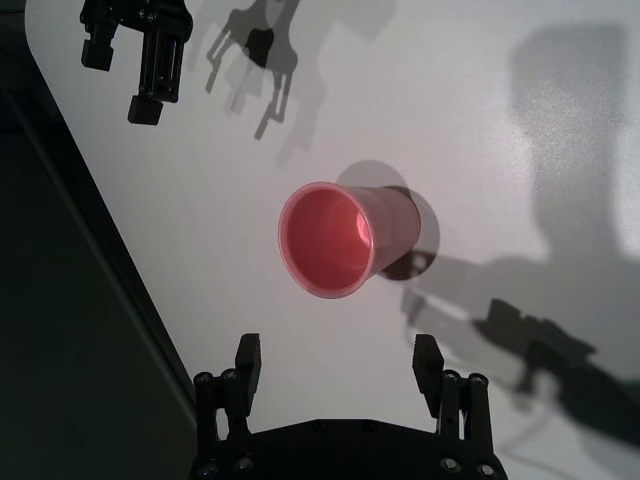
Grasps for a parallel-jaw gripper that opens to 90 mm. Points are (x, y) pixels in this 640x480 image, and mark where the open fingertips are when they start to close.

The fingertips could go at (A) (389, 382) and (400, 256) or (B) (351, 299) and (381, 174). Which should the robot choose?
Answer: B

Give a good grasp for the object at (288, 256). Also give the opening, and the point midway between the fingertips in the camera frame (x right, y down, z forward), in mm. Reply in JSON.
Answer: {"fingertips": [[332, 165], [368, 303]], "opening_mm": 90, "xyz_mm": [21, -3, 246]}

